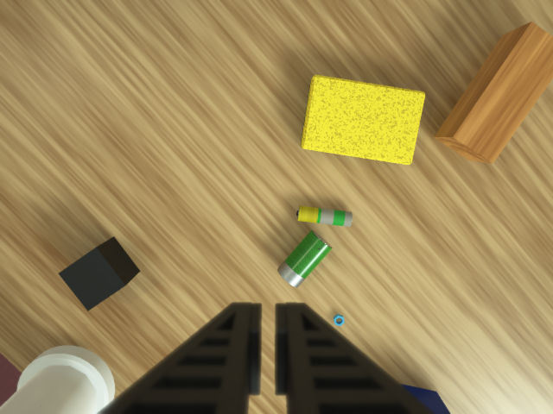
By my estimate, the nut at (339, 323) is 43.1 centimeters from the camera.
From the lens, the block at (99, 273) is about 38.2 centimeters away.
The sponge at (362, 119) and the battery at (324, 216) are 9.3 centimeters apart.
The 3D distance between the surface at (391, 64) and the nut at (339, 323) comes to 25.1 centimeters.
The image puts the surface at (116, 273) at a depth of 38.2 centimeters.
Relative to the camera, the battery at (324, 216) sits at a depth of 40.2 centimeters.
The sponge at (362, 119) sits 37.5 centimeters from the camera.
Looking through the camera, the surface at (15, 47) is about 39.3 centimeters away.
